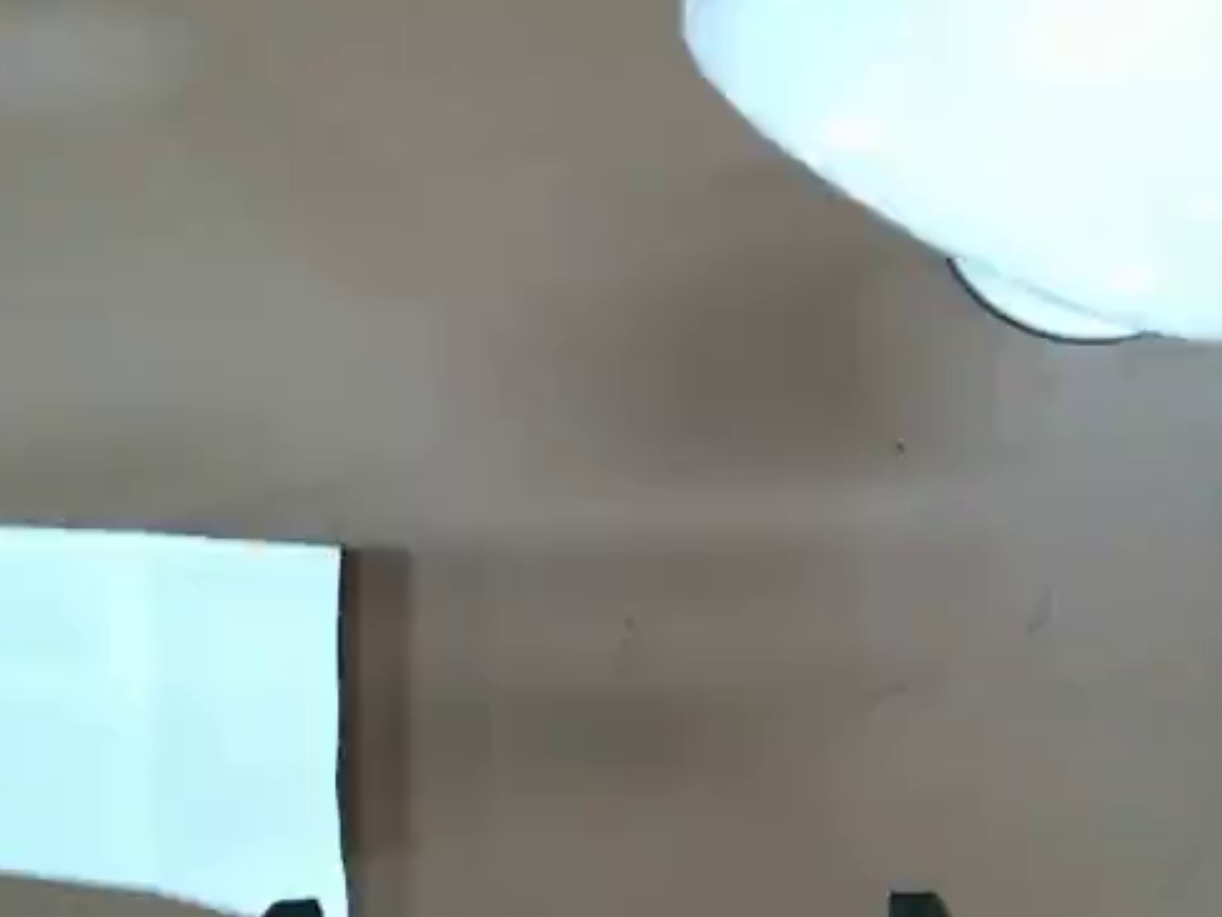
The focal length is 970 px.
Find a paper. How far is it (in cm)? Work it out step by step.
Location: (141, 682)
Edge pixels: (142, 534), (142, 890)
Apparent size = 890 - 534 = 356 px
Real size ≈ 20.5 cm
Depth = focal length · real size / apparent size = 970 · 20.5 / 356 = 55.9 cm
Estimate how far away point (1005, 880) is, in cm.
44.4
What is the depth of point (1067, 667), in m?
0.43
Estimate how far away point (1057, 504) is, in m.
0.43
